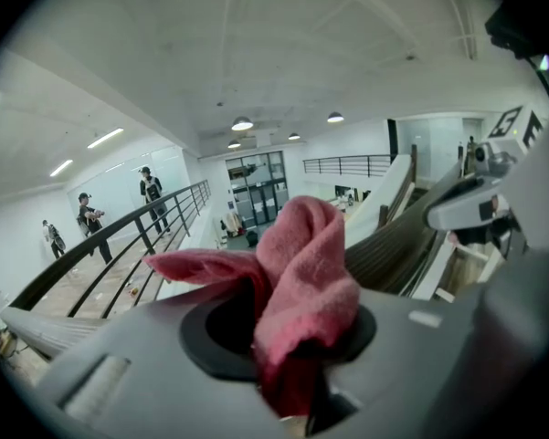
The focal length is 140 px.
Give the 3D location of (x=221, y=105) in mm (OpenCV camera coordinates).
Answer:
(-1294, -2790, 2580)

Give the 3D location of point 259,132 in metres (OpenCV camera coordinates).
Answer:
(-0.610, -3.699, 5.170)

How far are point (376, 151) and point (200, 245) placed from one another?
5.911m

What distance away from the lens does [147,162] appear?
3009 millimetres

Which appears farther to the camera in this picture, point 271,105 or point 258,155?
point 258,155

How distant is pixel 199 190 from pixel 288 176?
543.6cm

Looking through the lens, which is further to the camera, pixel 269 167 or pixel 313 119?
pixel 269 167

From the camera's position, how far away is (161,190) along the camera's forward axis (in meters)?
3.371

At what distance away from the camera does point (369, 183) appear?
4536mm

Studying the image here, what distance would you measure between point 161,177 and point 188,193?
3.404ft

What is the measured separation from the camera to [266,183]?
26.677 feet

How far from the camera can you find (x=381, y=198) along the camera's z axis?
8.178 ft

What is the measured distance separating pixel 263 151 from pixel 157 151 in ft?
17.508

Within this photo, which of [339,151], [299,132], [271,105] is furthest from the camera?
[299,132]

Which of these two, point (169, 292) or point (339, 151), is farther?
point (339, 151)

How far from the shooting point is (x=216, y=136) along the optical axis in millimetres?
5838

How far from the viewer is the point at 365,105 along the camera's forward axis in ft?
10.539

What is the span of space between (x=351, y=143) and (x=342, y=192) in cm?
432.6

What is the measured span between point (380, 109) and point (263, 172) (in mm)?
6415

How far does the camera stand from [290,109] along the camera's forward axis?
190.55 inches

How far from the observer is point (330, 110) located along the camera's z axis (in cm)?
455.7

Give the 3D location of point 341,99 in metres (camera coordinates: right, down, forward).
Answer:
(2.583, -4.501, 3.785)

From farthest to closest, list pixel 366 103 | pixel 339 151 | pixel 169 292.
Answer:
pixel 339 151
pixel 366 103
pixel 169 292
